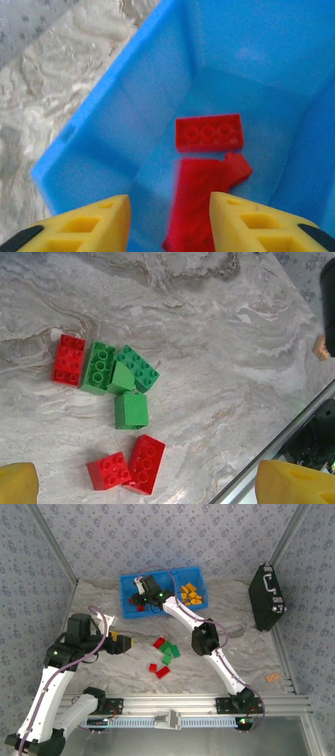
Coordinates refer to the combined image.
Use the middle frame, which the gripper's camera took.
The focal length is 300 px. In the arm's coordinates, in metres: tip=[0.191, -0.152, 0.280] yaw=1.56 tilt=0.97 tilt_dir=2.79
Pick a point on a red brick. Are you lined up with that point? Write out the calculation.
Red brick: pixel (70, 360)
Going straight down, the gripper lands at: (33, 498)
Error right in the image ≈ 0.017 m
Error up in the image ≈ 0.154 m
Image right, in the arm's axes = (cos(yaw), sin(yaw)) = (cos(1.56), sin(1.56)) = (0.011, 1.000)
Image up, in the arm's axes = (-sin(yaw), cos(yaw)) = (-1.000, 0.011)
Move = error right × image right + error up × image up = 0.017 × (0.011, 1.000) + 0.154 × (-1.000, 0.011) = (-0.154, 0.019) m
New position = tip + move = (0.191, -0.152) + (-0.154, 0.019) = (0.037, -0.133) m
Distance to move = √((-0.154)² + 0.019²) = 0.155 m
Lined up (within 0.02 m)? 0.155 ≥ 0.02, so no
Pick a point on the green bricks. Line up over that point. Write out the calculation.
Green bricks: pixel (122, 376)
Going straight down, the gripper lands at: (33, 498)
Error right in the image ≈ 0.083 m
Error up in the image ≈ 0.142 m
Image right, in the arm's axes = (cos(yaw), sin(yaw)) = (cos(1.56), sin(1.56)) = (0.011, 1.000)
Image up, in the arm's axes = (-sin(yaw), cos(yaw)) = (-1.000, 0.011)
Move = error right × image right + error up × image up = 0.083 × (0.011, 1.000) + 0.142 × (-1.000, 0.011) = (-0.141, 0.085) m
New position = tip + move = (0.191, -0.152) + (-0.141, 0.085) = (0.050, -0.067) m
Distance to move = √((-0.141)² + 0.085²) = 0.165 m
Lined up to begin with (within 0.02 m)? 0.165 ≥ 0.02, so no
